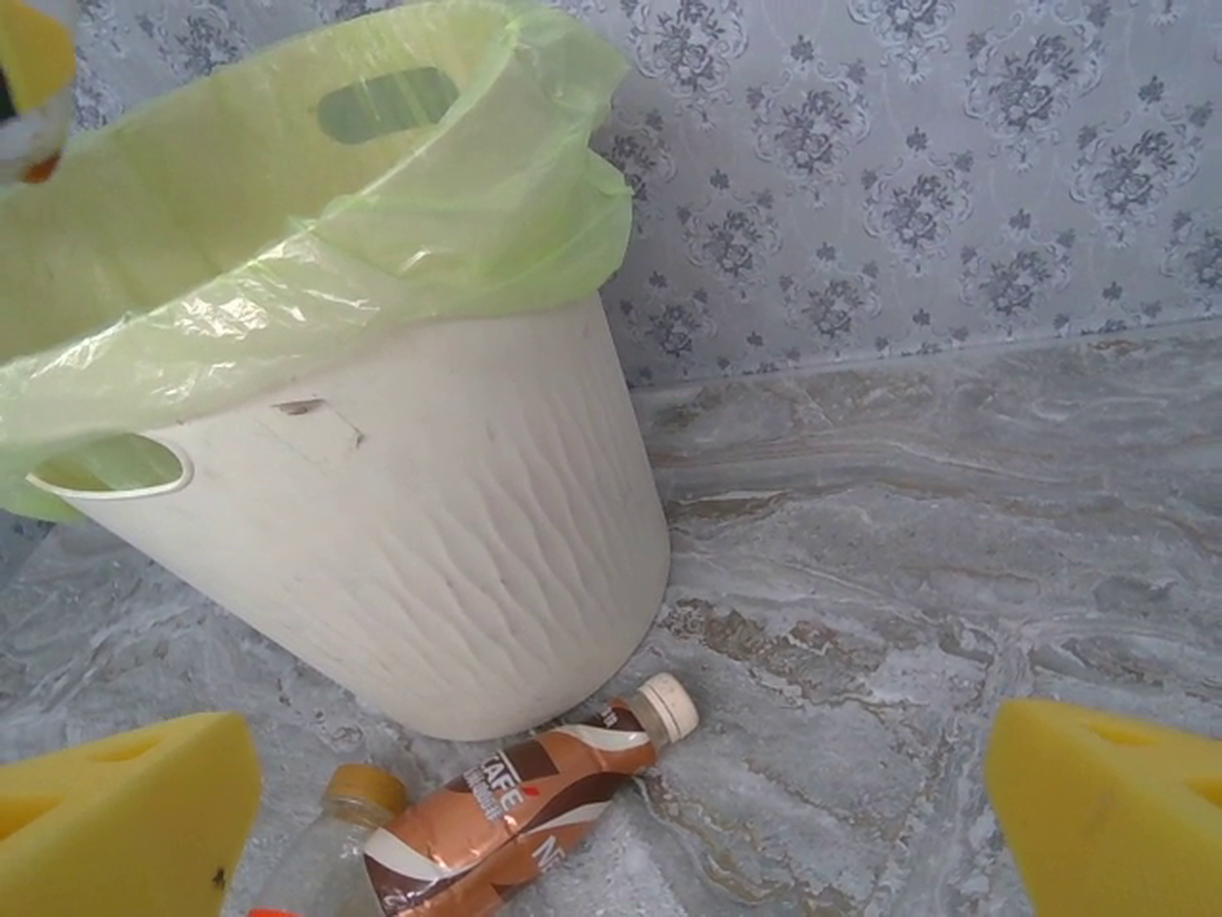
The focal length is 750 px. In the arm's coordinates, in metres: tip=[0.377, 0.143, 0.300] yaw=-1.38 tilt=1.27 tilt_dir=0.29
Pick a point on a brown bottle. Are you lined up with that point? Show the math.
Brown bottle: at (503, 822)
Spot straight below the gripper: below the picture
Error right in the picture ≈ -0.125 m
Error up in the picture ≈ 0.085 m
Picture right, in the arm's axes = (cos(yaw), sin(yaw)) = (cos(-1.38), sin(-1.38)) = (0.190, -0.982)
Picture up, in the arm's axes = (-sin(yaw), cos(yaw)) = (0.982, 0.190)
Move = error right × picture right + error up × picture up = -0.125 × (0.190, -0.982) + 0.085 × (0.982, 0.190) = (0.060, 0.139) m
New position = tip + move = (0.377, 0.143) + (0.060, 0.139) = (0.437, 0.282) m
Length of the move = √(0.060² + 0.139²) = 0.151 m
Lined up (within 0.02 m)? 0.151 ≥ 0.02, so no
